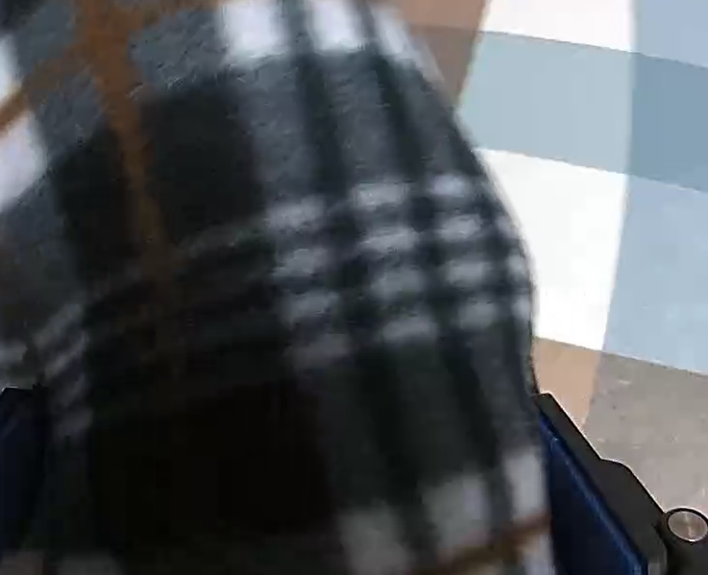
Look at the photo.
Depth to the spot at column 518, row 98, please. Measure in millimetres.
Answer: around 189 mm
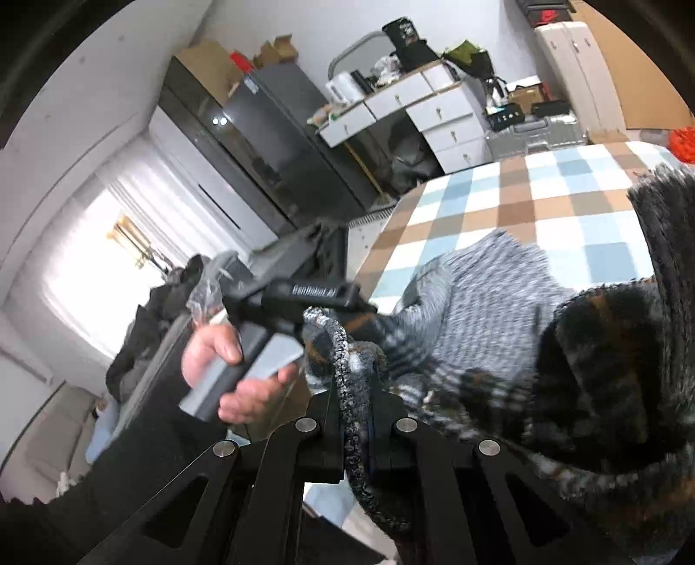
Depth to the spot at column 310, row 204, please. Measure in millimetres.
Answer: around 1992 mm
